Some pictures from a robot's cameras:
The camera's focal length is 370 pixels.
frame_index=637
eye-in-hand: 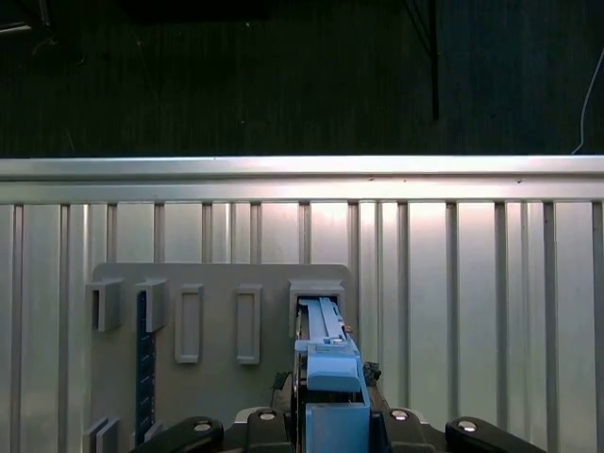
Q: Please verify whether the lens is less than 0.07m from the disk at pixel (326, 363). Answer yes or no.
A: no
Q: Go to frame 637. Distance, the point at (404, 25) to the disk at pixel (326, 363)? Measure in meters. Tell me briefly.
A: Estimated: 1.225m.
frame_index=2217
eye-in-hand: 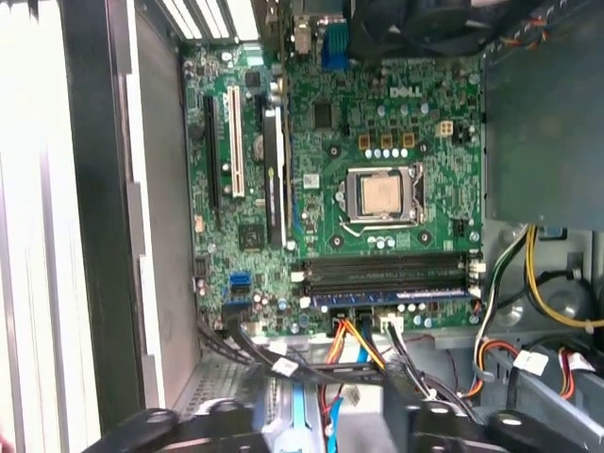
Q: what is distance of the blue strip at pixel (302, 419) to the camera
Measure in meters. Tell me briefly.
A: Its depth is about 0.231m.
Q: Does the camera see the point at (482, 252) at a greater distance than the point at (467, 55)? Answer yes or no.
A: yes
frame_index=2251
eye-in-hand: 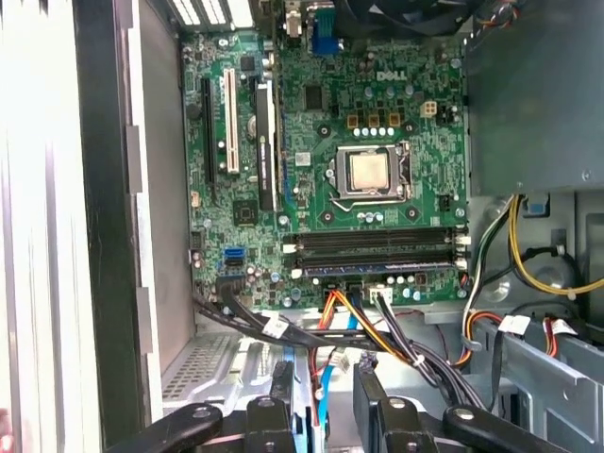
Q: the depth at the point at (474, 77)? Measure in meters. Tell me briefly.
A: It's roughly 0.329m from the lens.
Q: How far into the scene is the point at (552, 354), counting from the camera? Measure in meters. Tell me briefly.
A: Roughly 0.265m from the viewpoint.
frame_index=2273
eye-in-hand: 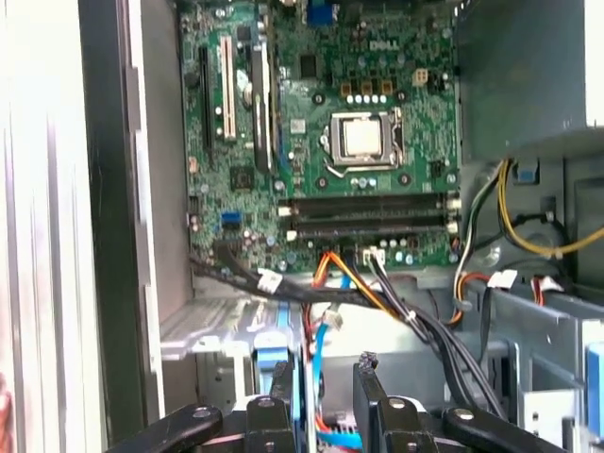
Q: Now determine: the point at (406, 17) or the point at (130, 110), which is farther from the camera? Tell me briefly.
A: The point at (406, 17) is deeper.
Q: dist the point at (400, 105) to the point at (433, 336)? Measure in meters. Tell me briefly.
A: Around 0.202m.
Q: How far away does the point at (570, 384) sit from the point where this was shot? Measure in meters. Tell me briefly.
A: Maybe 0.210m.
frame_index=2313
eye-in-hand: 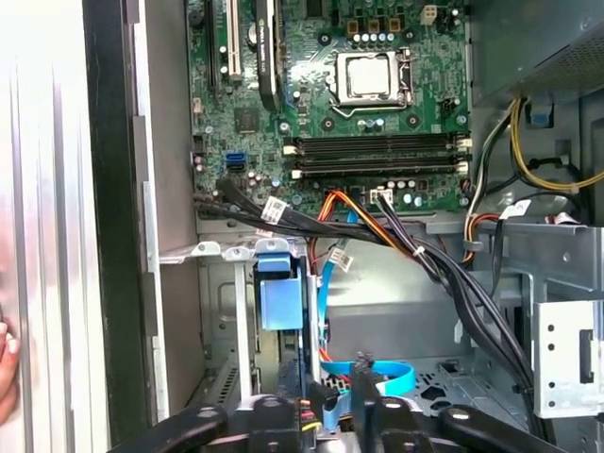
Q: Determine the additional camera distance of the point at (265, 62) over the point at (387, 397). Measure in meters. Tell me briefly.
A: Around 0.144m, I think.
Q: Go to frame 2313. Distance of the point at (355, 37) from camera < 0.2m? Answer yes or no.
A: no
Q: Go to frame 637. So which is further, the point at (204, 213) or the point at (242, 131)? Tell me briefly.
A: The point at (242, 131) is more distant.
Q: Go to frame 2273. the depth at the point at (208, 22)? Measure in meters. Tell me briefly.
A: Somewhere near 0.330m.
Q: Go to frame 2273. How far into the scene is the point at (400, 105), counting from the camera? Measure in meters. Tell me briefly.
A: Somewhere near 0.337m.
